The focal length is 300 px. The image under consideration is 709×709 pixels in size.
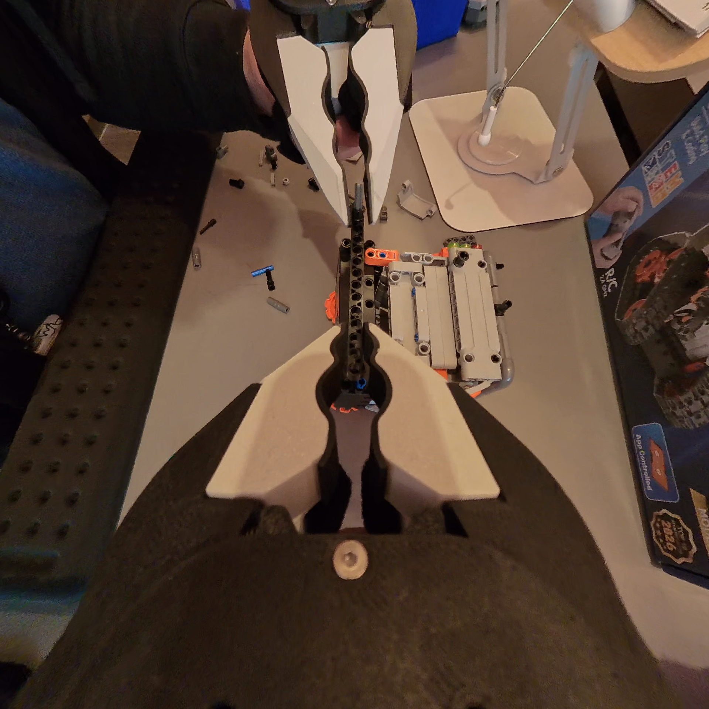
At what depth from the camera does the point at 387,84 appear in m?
0.167

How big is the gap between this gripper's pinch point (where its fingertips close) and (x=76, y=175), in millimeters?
326

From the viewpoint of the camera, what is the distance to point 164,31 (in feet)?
0.784

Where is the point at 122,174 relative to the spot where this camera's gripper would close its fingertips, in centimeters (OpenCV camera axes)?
(-27.8, -20.0, 20.3)

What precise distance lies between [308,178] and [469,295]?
28.2 cm

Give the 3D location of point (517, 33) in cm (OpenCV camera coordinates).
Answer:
(24.6, -48.4, 44.8)

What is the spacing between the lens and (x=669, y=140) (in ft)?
0.764

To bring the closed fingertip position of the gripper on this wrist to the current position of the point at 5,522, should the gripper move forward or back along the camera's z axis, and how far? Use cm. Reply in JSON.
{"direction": "forward", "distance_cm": 7.2}

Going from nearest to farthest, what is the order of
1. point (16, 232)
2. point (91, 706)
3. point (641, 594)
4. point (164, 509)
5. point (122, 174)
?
point (91, 706) → point (164, 509) → point (641, 594) → point (16, 232) → point (122, 174)

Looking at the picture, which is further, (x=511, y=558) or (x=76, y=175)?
(x=76, y=175)

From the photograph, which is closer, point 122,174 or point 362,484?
point 362,484

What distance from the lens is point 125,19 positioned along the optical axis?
0.242 m

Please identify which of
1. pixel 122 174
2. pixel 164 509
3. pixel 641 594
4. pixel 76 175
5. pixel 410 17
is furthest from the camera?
pixel 122 174

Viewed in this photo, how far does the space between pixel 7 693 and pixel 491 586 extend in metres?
0.353

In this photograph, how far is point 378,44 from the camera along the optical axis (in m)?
0.166

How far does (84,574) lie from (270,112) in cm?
39.3

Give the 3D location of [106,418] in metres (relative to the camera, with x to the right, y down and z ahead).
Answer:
(-0.208, 0.053, 0.250)

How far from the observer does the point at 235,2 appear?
0.443 metres

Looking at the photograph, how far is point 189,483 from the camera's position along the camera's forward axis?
65 mm

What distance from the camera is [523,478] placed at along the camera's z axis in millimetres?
67

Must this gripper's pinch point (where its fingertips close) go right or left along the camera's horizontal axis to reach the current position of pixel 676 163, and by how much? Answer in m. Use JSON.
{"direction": "right", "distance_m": 0.242}

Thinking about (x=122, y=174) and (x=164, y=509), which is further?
(x=122, y=174)

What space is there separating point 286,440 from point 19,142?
0.346 m

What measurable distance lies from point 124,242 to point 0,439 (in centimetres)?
21.4

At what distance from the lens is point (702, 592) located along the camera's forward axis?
0.207 meters

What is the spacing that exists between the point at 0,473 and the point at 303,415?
1.043 ft

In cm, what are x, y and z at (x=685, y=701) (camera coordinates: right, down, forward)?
(20.9, 22.0, 18.8)
